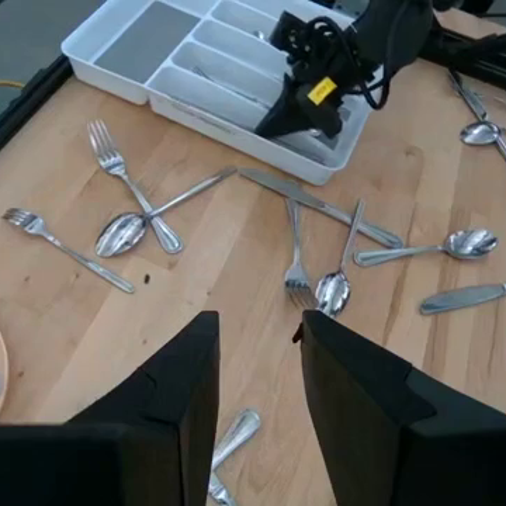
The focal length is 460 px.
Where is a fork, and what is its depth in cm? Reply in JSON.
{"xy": [23, 218], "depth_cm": 49.1}
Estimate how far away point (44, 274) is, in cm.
47.0
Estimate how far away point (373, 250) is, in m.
0.536
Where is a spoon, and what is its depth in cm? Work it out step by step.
Pixel: (467, 245)
Edges: (354, 256), (497, 242)
Span in pixels = √((497 − 354)² + (256 − 242)²) = 144 px
Actual span ≈ 17.4 cm
Depth = focal length × actual span / span in pixels = 460 × 17.4 / 144 = 55.6 cm
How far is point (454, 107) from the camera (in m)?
0.680
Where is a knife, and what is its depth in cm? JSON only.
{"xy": [463, 297], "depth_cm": 51.7}
